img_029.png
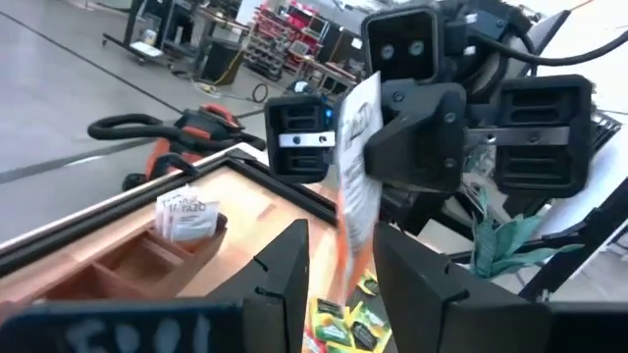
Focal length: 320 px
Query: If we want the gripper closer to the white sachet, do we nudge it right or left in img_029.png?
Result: left
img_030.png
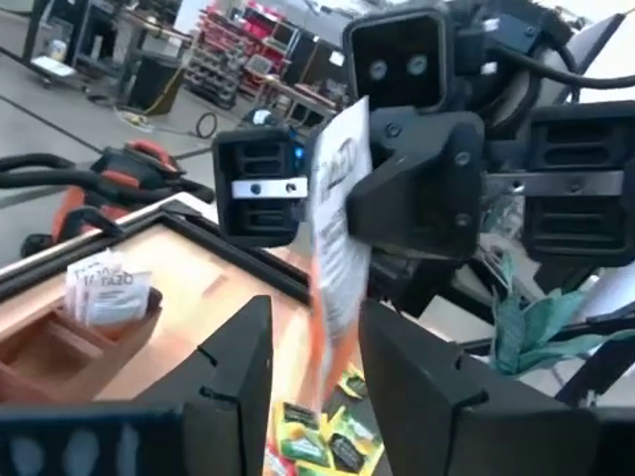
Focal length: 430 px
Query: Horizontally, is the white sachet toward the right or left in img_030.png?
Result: left
